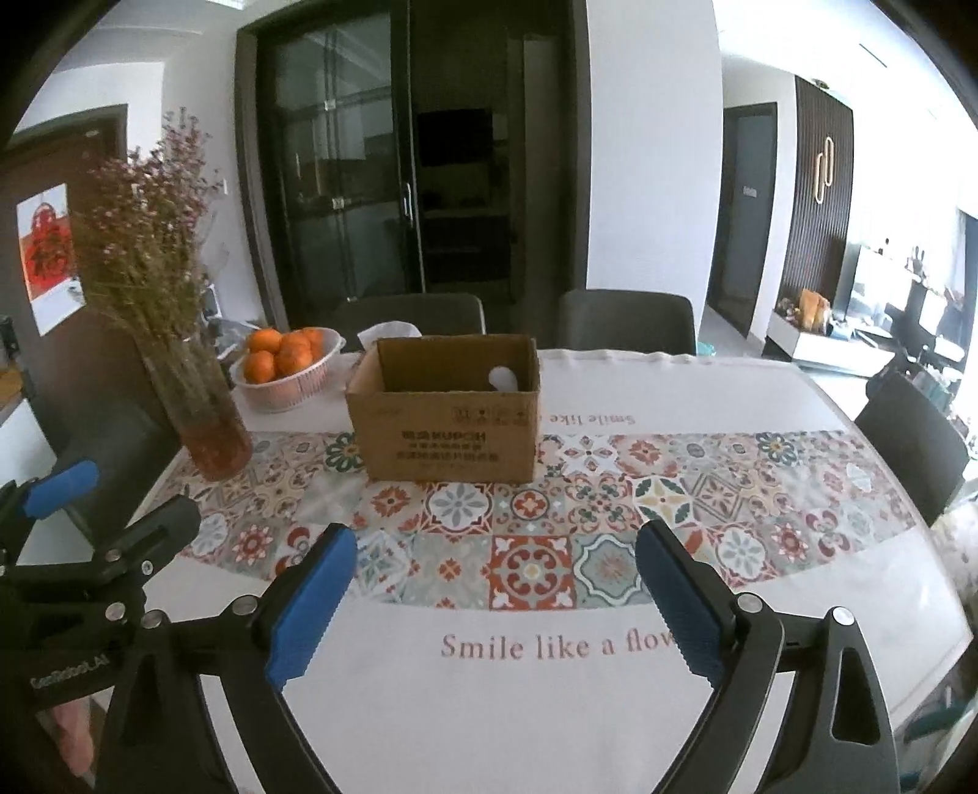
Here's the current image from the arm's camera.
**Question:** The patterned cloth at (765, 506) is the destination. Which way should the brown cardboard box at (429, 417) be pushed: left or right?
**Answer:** right

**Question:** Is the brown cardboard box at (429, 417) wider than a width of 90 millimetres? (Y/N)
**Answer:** Y

